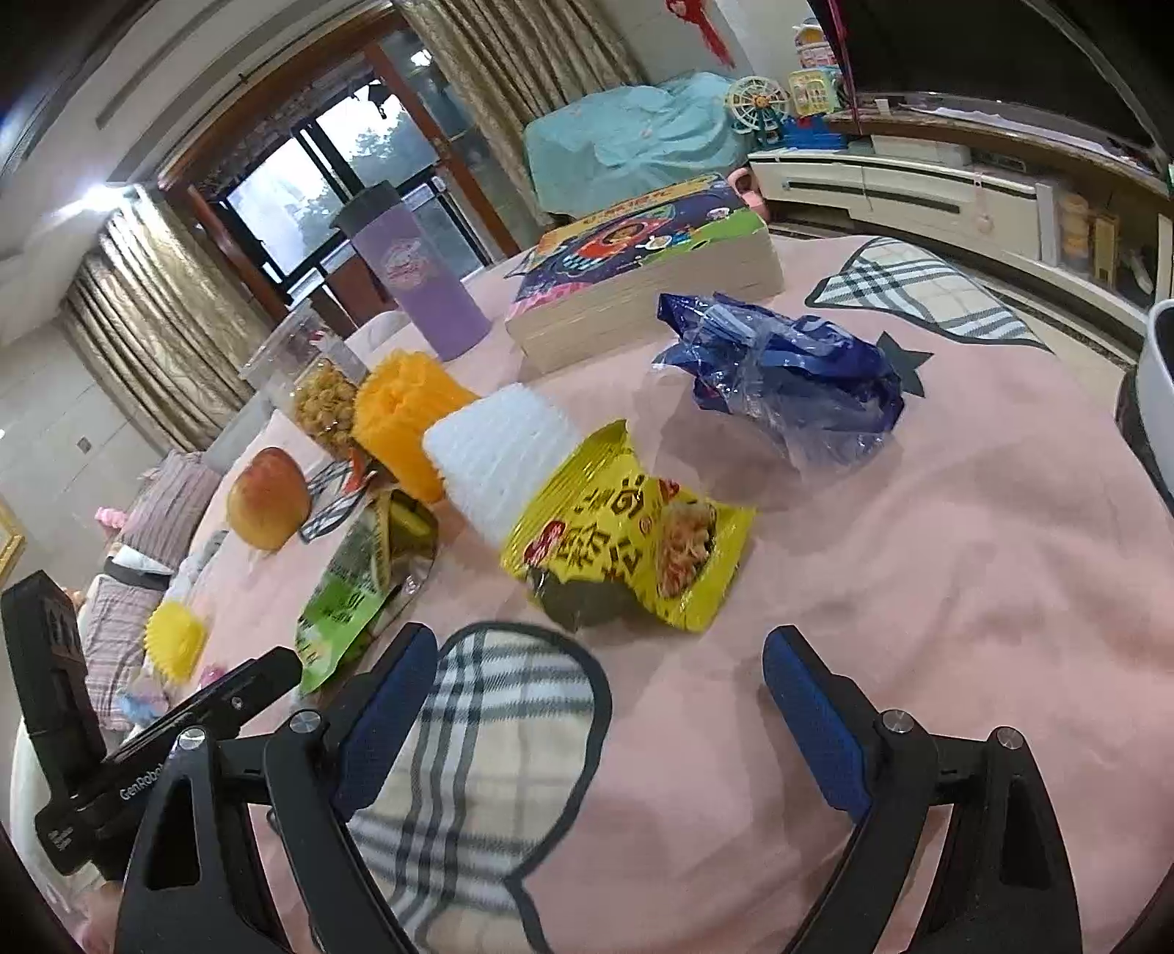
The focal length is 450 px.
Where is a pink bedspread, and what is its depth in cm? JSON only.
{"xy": [907, 591], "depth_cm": 10.1}
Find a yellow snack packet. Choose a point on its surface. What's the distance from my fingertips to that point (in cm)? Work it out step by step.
Where the fingertips would meet: pixel (599, 628), depth ≈ 12.9 cm
Yellow snack packet: pixel (609, 538), depth ≈ 11.3 cm
Ahead = object depth − fingertip depth = 11.3 − 12.9 = -1.6 cm
Right of the fingertips ≈ 0.2 cm
Down from the fingertips ≈ -2.8 cm
Total distance = √(ahead² + right² + down²) = √((-1.6)² + 0.2² + (-2.8)²) = 3.2 cm
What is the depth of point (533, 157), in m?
1.615
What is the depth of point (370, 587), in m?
0.189
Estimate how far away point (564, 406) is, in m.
0.234
